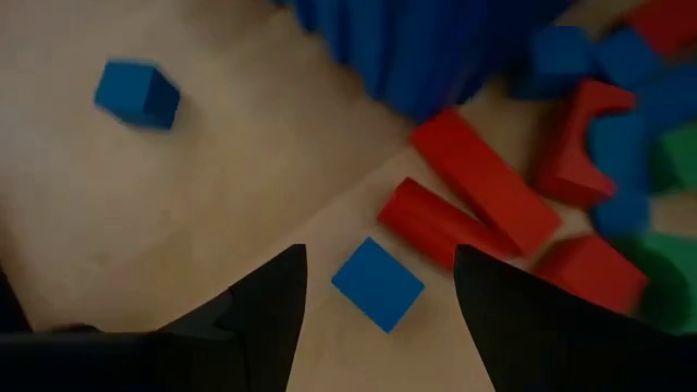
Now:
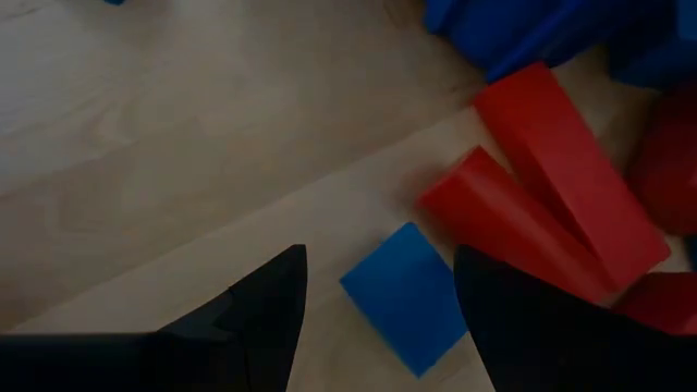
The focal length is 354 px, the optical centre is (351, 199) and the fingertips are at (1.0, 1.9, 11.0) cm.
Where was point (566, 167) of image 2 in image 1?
[477, 179]
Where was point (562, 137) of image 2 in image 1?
[471, 159]
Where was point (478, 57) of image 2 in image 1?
[406, 111]
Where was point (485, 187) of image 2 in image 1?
[415, 204]
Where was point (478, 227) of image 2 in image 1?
[417, 230]
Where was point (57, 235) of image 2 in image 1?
[157, 283]
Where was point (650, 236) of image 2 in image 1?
[548, 216]
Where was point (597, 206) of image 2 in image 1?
[504, 202]
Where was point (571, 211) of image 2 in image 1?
[485, 209]
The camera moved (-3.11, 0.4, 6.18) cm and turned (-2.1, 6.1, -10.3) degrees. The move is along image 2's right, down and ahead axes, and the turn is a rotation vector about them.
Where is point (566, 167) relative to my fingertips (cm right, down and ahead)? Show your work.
In image 1: (477, 179)
Lens distortion: small
Corrected for the turn = (477, 179) rotated by (2.1, -6.1, 10.3) degrees = (439, 186)
Parallax in x = 439 - 566 = -127 px
Pixels from centre = 439 - 351 = 88 px
Depth = (focal length * move right - pixels from centre * move ahead) / parallax = (354 * (-3.11) - 88 * 6.18) / (-127) = (-1100.94 - 543.84) / (-127) = -1644.78 / (-127) = 13.0 cm
Right of the camera ~ 8.1 cm
Down from the camera ~ -1.2 cm
Offset = (right, down, depth) - fingertips = (8.1, -1.2, 13.0) - (1.0, 1.9, 11.0) = (7.1, -3.1, 2.0) cm
Would the fingertips close on that exact spot? no
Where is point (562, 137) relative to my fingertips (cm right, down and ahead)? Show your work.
In image 1: (471, 159)
Lens distortion: small
Corrected for the turn = (471, 159) rotated by (2.1, -6.1, 10.3) degrees = (437, 166)
Parallax in x = 437 - 562 = -125 px
Pixels from centre = 437 - 351 = 86 px
Depth = (focal length * move right - pixels from centre * move ahead) / parallax = (354 * (-3.11) - 86 * 6.18) / (-125) = (-1100.94 - 531.48) / (-125) = -1632.42 / (-125) = 13.1 cm
Right of the camera ~ 8.0 cm
Down from the camera ~ -2.3 cm
Offset = (right, down, depth) - fingertips = (8.0, -2.3, 13.1) - (1.0, 1.9, 11.0) = (7.0, -4.2, 2.1) cm
Would the fingertips close on that exact spot? no
